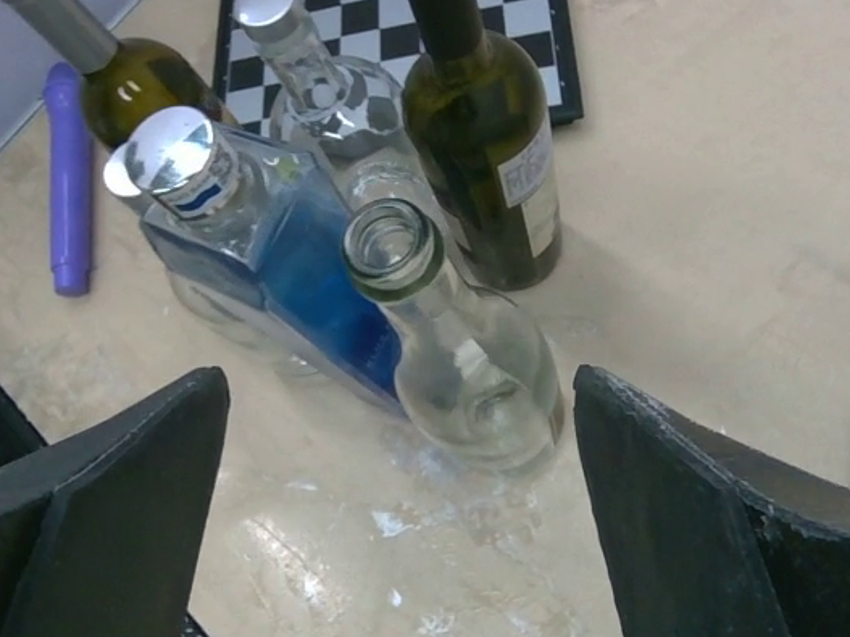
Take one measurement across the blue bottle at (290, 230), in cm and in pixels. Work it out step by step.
Actual span ≈ 6.1 cm
Edges: (240, 305), (326, 178)
Apparent span = √((326 - 240)² + (305 - 178)²) = 153 px
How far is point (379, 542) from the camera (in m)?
0.48
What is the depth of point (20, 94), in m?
0.74
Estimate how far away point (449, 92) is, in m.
0.33
